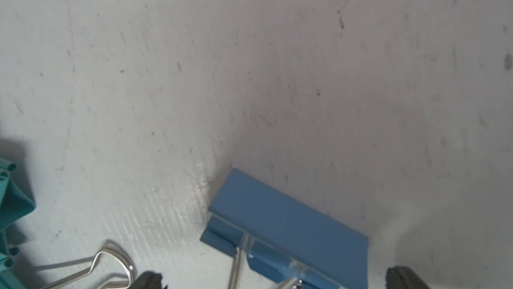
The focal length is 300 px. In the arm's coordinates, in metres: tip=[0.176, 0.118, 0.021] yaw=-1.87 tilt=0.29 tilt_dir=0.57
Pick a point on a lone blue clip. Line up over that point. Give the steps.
Lone blue clip: at (291, 223)
Where the gripper would land: (263, 272)
Offset right in the image ≈ 0.008 m
Offset up in the image ≈ 0.019 m
Image right, in the arm's axes = (cos(yaw), sin(yaw)) = (cos(-1.87), sin(-1.87)) = (-0.295, -0.956)
Image up, in the arm's axes = (-sin(yaw), cos(yaw)) = (0.956, -0.295)
Move = offset right * image right + offset up * image up = 0.008 * (-0.295, -0.956) + 0.019 * (0.956, -0.295) = (0.016, -0.013) m
Goal = tip + move = (0.176, 0.118) + (0.016, -0.013) = (0.192, 0.105) m
Distance to move = sqrt(0.016^2 + (-0.013)^2) = 0.021 m
Lined up already (within 0.02 m)? 0.021 >= 0.02, so no
